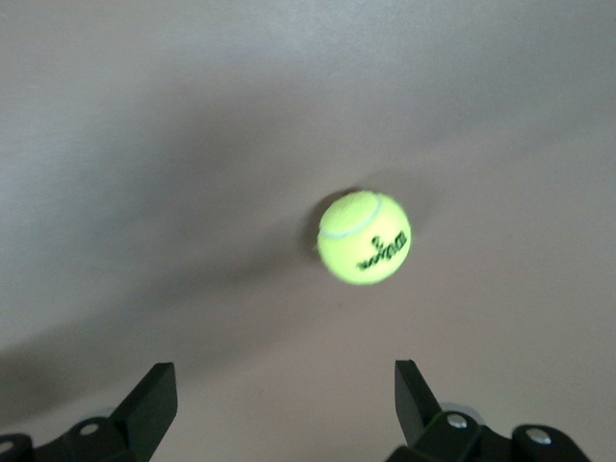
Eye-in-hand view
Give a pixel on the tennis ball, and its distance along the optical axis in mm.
(365, 237), 250 mm
